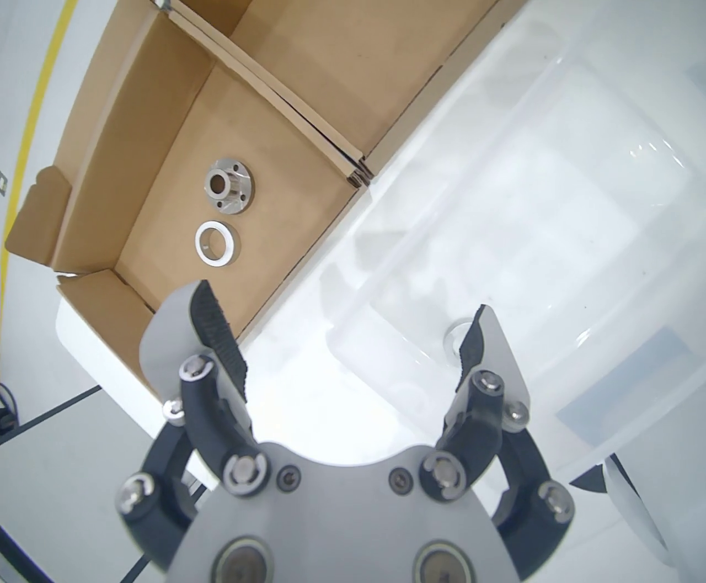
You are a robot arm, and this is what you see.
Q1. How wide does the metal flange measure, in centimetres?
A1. 4.8 cm

